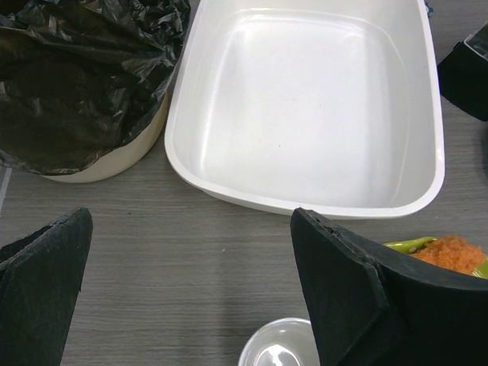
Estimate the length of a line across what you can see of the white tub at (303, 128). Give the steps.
Physical size ≈ 27.7 cm
Opposite edges: (173, 99), (439, 99)
Apparent size = 439 − 173 = 266 px
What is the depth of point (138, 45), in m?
0.250
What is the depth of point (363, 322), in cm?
8.8
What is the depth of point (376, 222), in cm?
38.5
